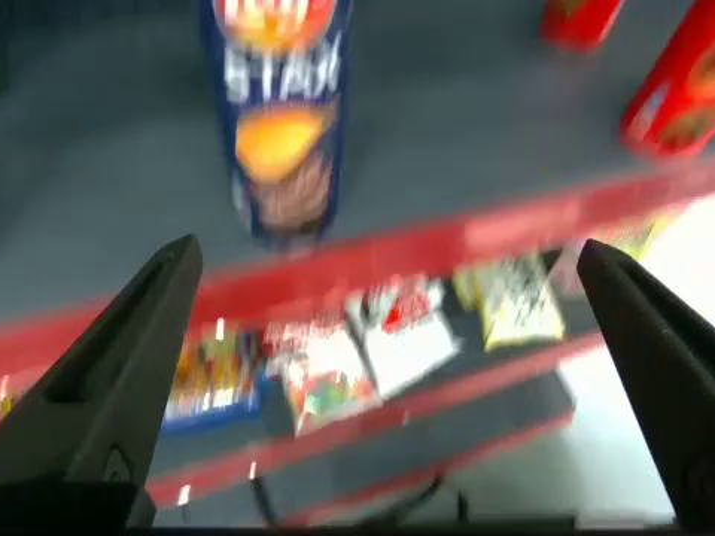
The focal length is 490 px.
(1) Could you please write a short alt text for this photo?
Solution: A blurry, tilted view from a gripper facing store-style shelves with red edges that hold snack canisters and packets.
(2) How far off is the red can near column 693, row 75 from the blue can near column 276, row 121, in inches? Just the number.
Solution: 11.4
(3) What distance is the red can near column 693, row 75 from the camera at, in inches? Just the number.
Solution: 12.9
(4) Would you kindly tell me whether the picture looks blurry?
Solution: Yes, the picture looks quite blurry.
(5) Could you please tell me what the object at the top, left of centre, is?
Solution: A dark blue Stax chip canister
